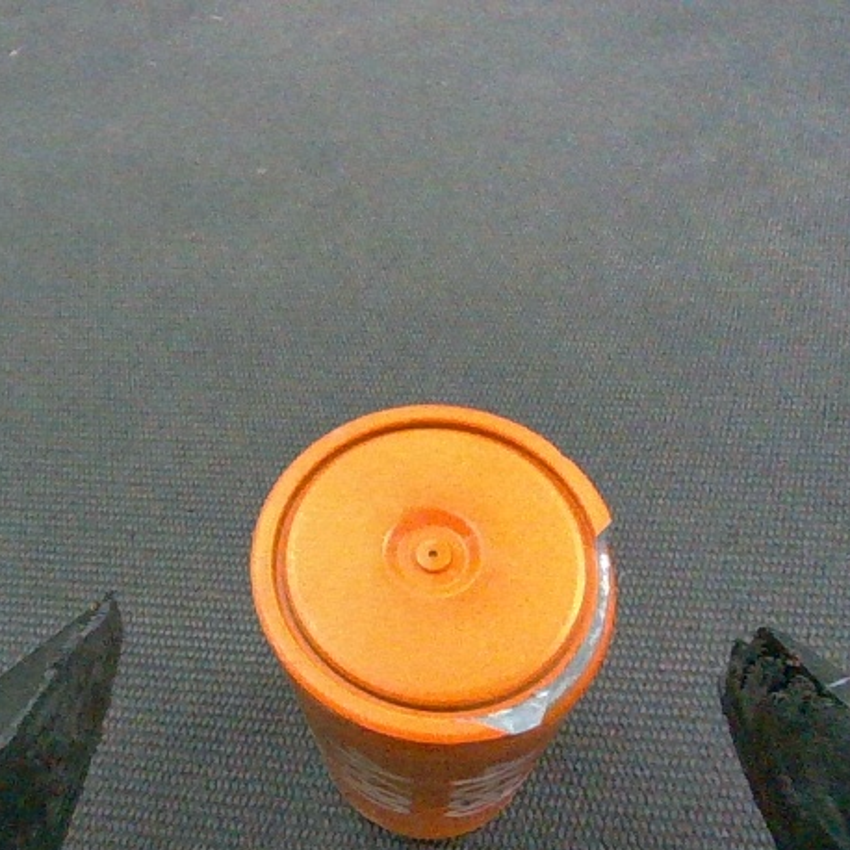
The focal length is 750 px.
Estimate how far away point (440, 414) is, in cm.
10.0
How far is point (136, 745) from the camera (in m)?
0.160
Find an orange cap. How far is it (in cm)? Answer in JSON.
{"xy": [429, 555], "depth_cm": 9.0}
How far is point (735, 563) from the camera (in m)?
0.176
